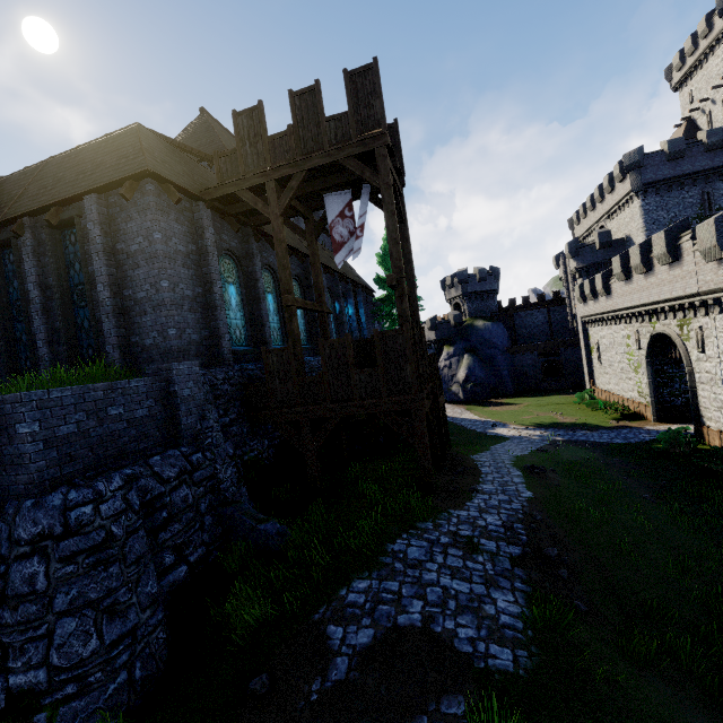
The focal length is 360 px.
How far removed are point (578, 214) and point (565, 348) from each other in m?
21.0

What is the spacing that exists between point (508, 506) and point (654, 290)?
68.2ft

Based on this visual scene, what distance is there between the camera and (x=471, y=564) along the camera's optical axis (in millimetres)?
7590

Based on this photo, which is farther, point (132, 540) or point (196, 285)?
point (196, 285)

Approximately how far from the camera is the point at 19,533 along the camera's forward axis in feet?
19.8

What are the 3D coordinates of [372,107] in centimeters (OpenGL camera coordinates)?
(33, 771, -1099)

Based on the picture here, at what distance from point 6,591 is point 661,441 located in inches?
1130

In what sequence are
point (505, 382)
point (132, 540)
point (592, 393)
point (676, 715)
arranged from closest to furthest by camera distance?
point (676, 715) → point (132, 540) → point (592, 393) → point (505, 382)

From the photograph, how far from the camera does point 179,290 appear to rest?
1172 cm

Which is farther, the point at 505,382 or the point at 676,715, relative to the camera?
the point at 505,382

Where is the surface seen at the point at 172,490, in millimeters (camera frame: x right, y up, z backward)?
(-4433, -3030, -8469)

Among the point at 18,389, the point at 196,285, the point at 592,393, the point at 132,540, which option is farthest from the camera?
the point at 592,393

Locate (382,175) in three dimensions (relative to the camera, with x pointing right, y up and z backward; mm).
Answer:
(637, 5663, -11016)

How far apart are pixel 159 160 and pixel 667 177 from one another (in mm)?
44027

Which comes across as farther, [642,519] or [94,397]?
[642,519]

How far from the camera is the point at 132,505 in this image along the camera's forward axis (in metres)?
7.16

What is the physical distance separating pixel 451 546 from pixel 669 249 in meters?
21.6

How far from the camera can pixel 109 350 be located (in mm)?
11391

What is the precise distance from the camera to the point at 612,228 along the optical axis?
4259 cm

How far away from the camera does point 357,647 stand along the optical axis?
6062 millimetres

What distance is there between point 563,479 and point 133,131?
20428 mm

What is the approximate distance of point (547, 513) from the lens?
10.0m

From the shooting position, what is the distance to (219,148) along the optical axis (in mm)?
20234
